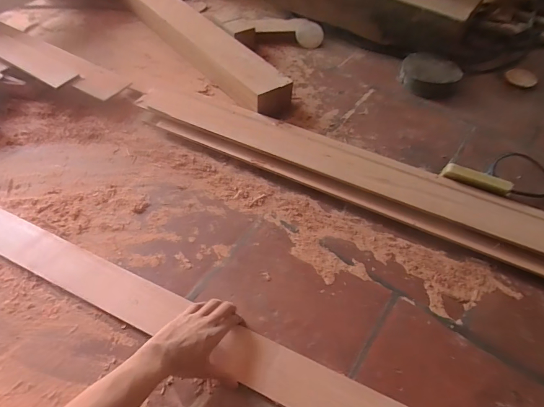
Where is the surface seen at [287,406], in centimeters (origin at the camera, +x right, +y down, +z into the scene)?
(2.5, 31.7, 53.9)

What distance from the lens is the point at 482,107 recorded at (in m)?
0.97

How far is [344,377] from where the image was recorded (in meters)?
0.55

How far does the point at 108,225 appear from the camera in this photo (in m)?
0.74

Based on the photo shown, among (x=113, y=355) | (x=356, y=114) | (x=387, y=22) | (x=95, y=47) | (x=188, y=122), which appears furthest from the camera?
(x=95, y=47)

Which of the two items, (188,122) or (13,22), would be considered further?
(13,22)

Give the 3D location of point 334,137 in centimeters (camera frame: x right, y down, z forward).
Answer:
(16.3, -17.4, 90.2)

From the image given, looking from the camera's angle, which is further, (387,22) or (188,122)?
(387,22)

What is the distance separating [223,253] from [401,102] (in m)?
0.69

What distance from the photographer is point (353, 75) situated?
107.3 centimetres

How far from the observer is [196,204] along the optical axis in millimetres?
774

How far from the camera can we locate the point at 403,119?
965 millimetres

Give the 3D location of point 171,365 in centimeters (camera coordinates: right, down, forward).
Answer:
(-14.1, 23.0, 48.8)

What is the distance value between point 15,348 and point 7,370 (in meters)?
0.04

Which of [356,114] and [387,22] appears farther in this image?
[387,22]

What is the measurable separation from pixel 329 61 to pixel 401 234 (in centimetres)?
65.7

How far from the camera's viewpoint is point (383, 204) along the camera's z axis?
0.78 metres

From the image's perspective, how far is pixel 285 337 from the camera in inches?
23.89

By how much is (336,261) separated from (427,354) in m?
0.22

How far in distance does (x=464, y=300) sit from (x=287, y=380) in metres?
0.36

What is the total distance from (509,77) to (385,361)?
919 millimetres

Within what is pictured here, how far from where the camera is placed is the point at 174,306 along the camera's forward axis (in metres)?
0.63

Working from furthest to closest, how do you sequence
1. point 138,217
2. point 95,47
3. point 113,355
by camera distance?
point 95,47 > point 138,217 > point 113,355
